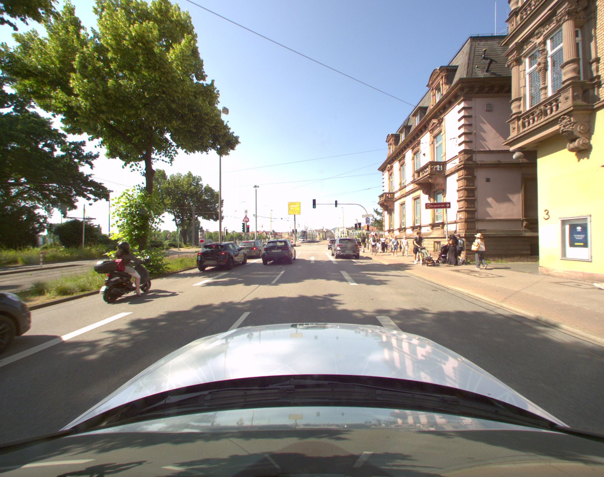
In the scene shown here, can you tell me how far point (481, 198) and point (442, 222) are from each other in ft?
8.54

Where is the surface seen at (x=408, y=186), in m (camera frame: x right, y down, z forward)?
(9.50, -4.62, 21.04)

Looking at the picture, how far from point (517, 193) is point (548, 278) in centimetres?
768

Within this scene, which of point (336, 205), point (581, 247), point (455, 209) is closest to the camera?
point (581, 247)

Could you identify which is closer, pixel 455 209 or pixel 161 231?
pixel 161 231

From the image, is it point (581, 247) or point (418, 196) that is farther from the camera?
point (418, 196)

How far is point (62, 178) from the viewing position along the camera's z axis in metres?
27.3

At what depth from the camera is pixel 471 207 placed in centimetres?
1298

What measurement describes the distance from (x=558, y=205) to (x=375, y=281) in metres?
7.02

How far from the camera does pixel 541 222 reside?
8623mm

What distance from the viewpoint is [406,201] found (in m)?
21.3

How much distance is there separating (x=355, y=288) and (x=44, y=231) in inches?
1931

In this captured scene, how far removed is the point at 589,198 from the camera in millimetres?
7122

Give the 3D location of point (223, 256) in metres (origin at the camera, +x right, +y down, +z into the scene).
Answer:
(-4.17, 0.95, 11.41)

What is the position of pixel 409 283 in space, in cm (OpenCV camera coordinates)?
(347, 154, 758)

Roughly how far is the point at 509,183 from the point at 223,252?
16.4 meters

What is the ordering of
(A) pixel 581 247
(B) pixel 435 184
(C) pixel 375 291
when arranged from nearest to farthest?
(C) pixel 375 291 < (A) pixel 581 247 < (B) pixel 435 184

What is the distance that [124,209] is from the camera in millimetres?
9599

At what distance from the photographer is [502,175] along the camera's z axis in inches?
513

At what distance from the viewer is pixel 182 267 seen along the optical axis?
1224 centimetres

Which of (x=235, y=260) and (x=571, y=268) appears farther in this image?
(x=235, y=260)

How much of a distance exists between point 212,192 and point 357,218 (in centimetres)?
2744

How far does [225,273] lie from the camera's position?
1047cm
